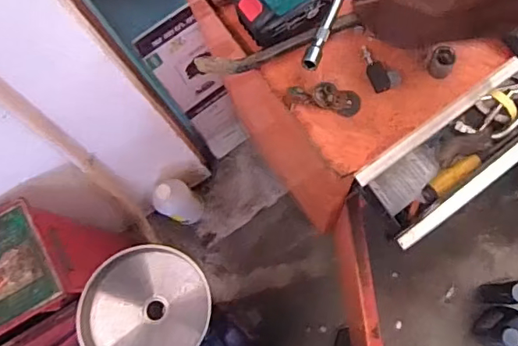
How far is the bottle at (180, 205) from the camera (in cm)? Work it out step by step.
Edges: (151, 202), (201, 202)
Actual size ≈ 14.2 cm
Apparent size = 201 - 151 = 50 px
Focal length ≈ 510 px
Depth = focal length * actual size / apparent size = 510 * 14.2 / 50 = 144.8 cm
